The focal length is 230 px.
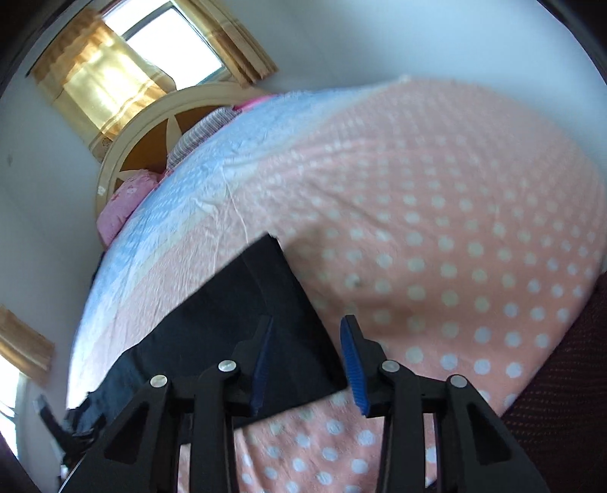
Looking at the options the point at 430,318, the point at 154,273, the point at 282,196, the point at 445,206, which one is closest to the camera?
the point at 430,318

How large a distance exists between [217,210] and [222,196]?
0.155ft

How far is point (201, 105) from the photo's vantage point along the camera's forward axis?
1318 mm

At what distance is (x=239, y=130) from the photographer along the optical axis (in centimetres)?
79.6

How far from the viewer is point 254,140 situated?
557 mm

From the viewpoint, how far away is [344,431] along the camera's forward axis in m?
0.11

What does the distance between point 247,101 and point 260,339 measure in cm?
181.1

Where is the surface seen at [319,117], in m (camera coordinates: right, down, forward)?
(0.026, -0.287, 0.404)

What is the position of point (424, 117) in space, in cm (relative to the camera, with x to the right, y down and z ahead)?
(14.4, -17.5, 21.9)

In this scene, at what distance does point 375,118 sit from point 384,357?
30.8 cm

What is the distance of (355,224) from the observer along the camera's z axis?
0.568 ft

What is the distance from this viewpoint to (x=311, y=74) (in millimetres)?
1462

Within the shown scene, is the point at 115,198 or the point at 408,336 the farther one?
the point at 115,198

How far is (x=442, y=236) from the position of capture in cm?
13.3

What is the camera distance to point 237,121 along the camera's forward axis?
1.00 m

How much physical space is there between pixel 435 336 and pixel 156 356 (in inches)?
10.24

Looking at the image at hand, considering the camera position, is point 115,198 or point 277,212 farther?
point 115,198
